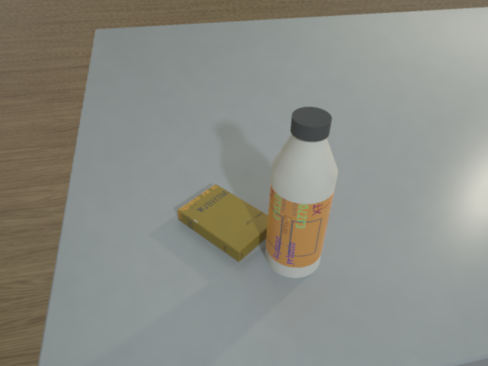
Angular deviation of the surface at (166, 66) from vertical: 90°
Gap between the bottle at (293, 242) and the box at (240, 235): 0.7 cm
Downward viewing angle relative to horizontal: 40°
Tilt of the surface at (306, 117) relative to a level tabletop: 0°
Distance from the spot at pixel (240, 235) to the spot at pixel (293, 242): 6.8 cm
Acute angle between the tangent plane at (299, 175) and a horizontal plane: 66°
